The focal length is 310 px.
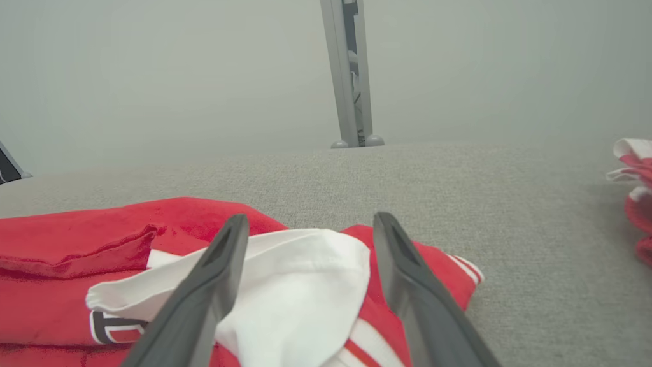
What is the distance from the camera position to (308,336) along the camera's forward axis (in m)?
0.123

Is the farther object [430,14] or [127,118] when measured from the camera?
[127,118]

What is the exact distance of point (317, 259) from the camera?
146mm

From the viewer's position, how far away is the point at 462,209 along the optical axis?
23.6cm

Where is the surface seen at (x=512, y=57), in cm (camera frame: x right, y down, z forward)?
(31.1, -21.2, 55.2)

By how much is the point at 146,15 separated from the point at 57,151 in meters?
0.510

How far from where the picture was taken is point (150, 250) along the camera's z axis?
0.566 ft

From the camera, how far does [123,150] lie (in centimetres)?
78.3

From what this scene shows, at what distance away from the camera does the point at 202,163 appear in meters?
0.399

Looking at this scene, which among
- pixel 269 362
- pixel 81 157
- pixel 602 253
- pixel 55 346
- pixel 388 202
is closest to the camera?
pixel 269 362

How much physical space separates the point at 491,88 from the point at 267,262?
0.582m

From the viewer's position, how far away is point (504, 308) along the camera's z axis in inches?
6.43

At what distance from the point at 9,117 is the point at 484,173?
110.9 centimetres

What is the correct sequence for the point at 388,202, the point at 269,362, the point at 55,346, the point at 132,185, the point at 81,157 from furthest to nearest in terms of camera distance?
the point at 81,157
the point at 132,185
the point at 388,202
the point at 55,346
the point at 269,362

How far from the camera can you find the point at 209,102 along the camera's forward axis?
675mm

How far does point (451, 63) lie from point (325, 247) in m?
0.536

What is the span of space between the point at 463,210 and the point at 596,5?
1.623ft

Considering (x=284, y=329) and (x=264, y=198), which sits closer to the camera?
(x=284, y=329)

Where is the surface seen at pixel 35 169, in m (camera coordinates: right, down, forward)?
(-0.862, -0.044, 0.868)

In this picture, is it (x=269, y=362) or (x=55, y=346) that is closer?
(x=269, y=362)

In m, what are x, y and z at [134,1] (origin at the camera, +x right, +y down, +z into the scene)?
(-0.364, -0.346, 0.582)

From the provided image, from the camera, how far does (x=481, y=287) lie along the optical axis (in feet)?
0.576

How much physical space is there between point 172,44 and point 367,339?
26.87 inches
